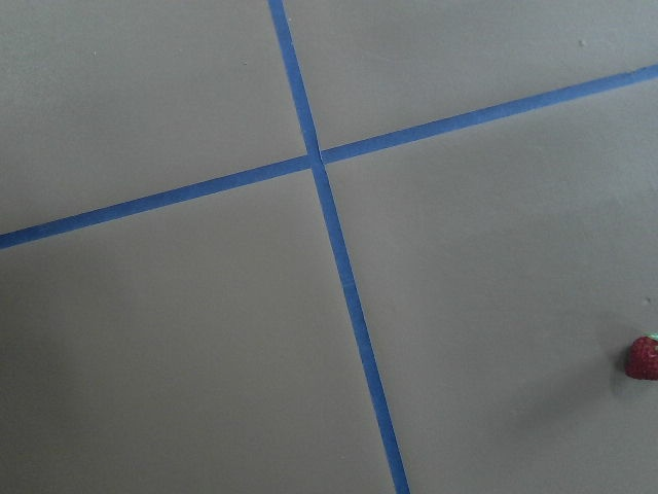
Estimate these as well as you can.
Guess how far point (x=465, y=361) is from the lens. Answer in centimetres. 34.5 cm
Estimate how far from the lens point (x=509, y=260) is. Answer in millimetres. 344 mm
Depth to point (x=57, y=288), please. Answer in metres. 0.343 m
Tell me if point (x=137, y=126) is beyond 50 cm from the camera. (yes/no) no
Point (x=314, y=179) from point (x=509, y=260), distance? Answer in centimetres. 15.2 cm
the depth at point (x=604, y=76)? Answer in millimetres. 344 mm
